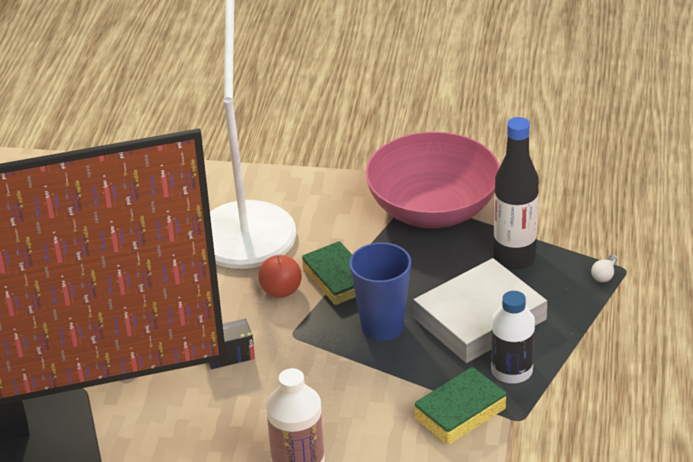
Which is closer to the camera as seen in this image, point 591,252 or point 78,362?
point 78,362

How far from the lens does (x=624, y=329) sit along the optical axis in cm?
345.4

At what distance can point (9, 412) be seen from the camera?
7.142ft

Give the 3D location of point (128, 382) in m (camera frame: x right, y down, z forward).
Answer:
(-0.288, 0.201, 2.292)

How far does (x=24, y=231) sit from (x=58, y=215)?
4.4cm

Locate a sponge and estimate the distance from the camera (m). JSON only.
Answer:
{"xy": [331, 271], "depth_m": 2.416}

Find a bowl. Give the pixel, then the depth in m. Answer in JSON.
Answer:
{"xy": [432, 178], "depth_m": 2.599}

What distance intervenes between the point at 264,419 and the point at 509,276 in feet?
1.324

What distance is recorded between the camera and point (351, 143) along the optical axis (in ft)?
13.063

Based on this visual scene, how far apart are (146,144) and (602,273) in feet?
2.413

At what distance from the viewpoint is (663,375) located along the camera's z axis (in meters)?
3.349

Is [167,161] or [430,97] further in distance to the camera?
[430,97]

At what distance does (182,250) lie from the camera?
207.5cm

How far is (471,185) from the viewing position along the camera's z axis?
2.572 meters

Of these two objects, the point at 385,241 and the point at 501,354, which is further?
the point at 385,241

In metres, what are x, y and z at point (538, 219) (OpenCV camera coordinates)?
(0.415, -0.024, 3.737)

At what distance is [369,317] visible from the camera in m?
2.312

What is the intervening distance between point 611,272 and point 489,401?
315 millimetres

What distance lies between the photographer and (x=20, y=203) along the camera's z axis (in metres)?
1.975
